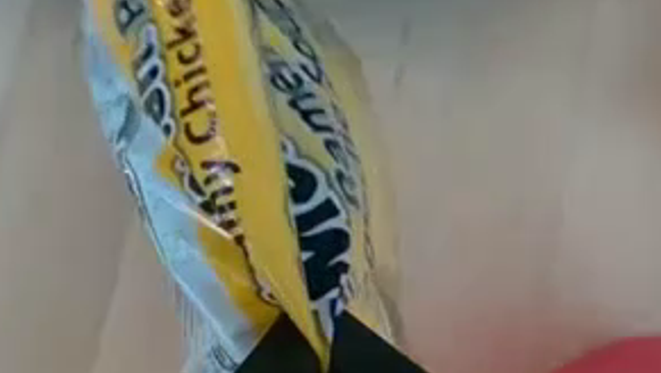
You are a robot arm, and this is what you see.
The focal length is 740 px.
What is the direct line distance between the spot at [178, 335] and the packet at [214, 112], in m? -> Roughly 0.144 metres.
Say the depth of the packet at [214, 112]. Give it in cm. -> Roughly 9.7 centimetres.
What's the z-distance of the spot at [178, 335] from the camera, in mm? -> Roughly 226 millimetres.
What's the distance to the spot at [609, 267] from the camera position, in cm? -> Roughly 26.4 centimetres.
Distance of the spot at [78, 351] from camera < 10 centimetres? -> Nope.
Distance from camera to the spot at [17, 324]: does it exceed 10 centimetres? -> Yep.
